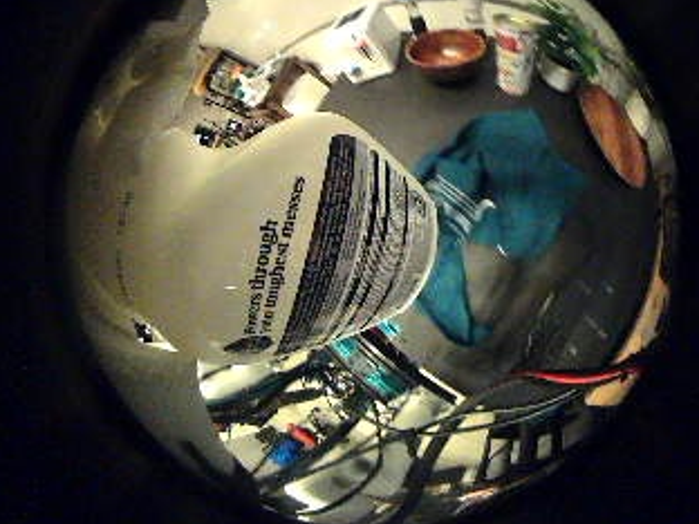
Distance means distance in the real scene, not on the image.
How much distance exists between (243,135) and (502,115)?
13.418 ft

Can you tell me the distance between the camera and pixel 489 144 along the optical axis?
0.601ft

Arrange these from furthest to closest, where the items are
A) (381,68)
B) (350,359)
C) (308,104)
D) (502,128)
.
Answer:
(308,104), (350,359), (381,68), (502,128)

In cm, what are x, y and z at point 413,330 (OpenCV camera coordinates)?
(12.4, 14.4, 32.5)

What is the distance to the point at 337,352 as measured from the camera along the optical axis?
0.559 meters

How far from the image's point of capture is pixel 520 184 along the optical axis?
0.164 m

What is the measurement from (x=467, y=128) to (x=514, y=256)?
0.810 feet

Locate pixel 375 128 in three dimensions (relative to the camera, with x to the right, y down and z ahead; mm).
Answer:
(58, -333, 334)

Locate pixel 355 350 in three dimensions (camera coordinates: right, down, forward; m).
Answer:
(0.011, 0.277, 0.511)

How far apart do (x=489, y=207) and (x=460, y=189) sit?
0.186 ft

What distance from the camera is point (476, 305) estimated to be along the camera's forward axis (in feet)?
0.818

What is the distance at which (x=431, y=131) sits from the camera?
25.4 centimetres

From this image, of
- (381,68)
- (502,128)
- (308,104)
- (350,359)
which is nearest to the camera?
(502,128)

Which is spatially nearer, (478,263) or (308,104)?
(478,263)

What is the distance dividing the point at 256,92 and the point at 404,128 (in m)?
1.135

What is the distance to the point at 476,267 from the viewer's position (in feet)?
0.802

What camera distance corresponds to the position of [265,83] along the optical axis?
2.018ft

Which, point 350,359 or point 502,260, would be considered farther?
point 350,359

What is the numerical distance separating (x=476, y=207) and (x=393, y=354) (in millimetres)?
454

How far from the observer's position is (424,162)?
0.762 feet

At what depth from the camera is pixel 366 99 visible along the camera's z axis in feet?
1.114

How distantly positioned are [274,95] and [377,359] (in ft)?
4.835

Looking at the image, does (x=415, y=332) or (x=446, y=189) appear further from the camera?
(x=415, y=332)
